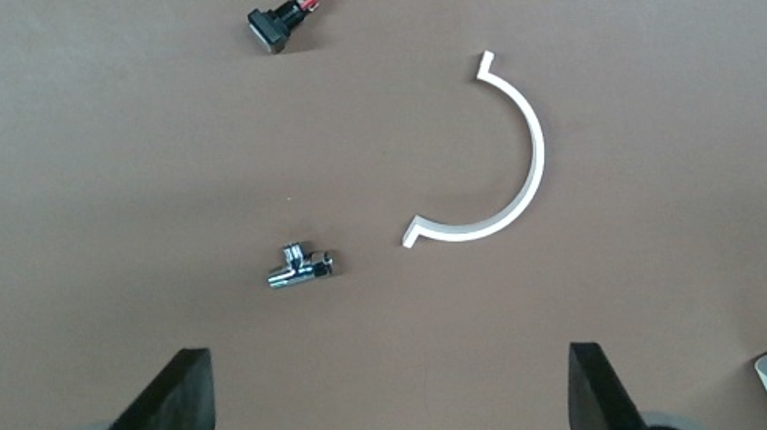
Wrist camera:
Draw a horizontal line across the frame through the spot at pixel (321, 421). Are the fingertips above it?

Yes

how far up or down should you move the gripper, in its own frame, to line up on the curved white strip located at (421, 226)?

Down 6.0 centimeters

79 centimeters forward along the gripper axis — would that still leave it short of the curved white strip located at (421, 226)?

No

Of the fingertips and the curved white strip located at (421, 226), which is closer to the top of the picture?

The curved white strip located at (421, 226)

